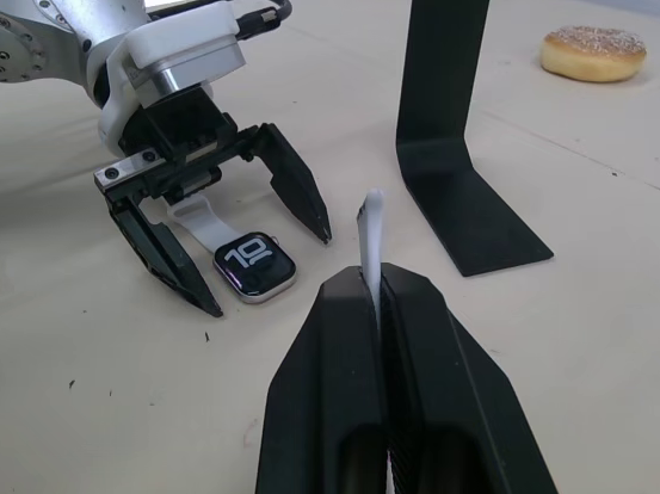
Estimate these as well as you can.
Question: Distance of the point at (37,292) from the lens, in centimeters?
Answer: 24.2 centimeters.

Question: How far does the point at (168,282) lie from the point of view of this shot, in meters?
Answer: 0.230 meters.

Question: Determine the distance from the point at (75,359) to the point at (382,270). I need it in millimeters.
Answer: 183 millimeters.

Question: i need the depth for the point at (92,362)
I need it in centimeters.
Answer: 21.0 centimeters.

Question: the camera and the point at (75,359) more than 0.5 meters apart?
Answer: No.

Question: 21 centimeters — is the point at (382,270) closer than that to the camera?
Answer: Yes.

